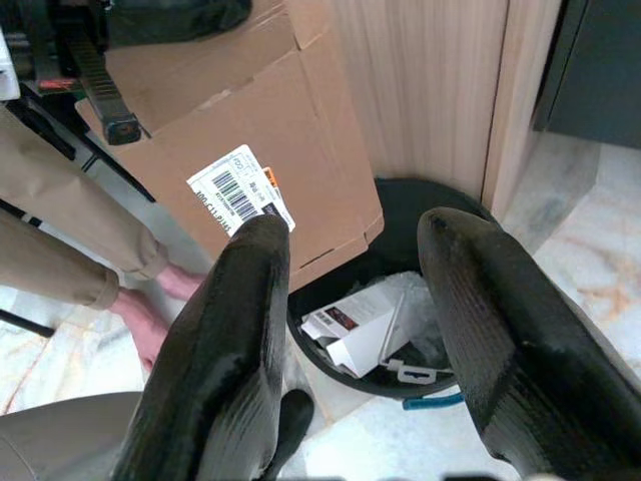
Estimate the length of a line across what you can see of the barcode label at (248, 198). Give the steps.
Actual size ≈ 4.7 cm
Edge pixels: (217, 221), (270, 183)
Size in pixels = √((270 - 217)² + (221 - 183)²) = 65 px
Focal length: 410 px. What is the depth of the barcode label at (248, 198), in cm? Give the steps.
Distance = focal length × actual size / size in pixels = 410 × 4.7 / 65 = 29.6 cm
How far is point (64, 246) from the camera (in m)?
0.79
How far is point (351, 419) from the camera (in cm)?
70.2
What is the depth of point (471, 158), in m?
0.46
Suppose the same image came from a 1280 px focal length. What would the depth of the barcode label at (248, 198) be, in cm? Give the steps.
Distance = focal length × actual size / size in pixels = 1280 × 4.7 / 65 = 92.6 cm
